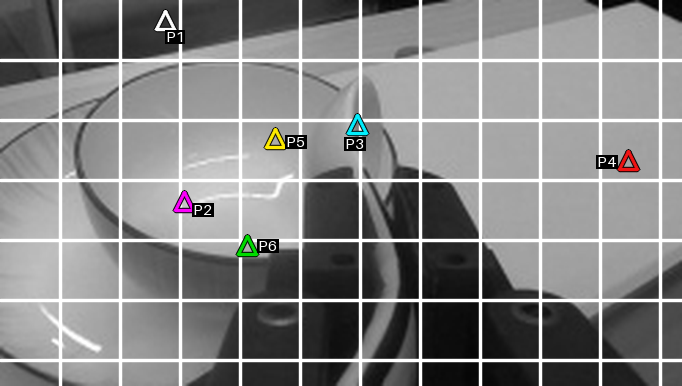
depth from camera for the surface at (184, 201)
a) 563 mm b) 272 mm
b
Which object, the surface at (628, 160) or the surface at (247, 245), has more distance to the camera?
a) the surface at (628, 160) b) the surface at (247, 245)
a
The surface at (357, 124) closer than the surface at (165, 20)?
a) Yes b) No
a
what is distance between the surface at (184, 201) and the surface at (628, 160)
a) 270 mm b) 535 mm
a
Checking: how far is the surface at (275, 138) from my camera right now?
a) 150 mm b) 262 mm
b
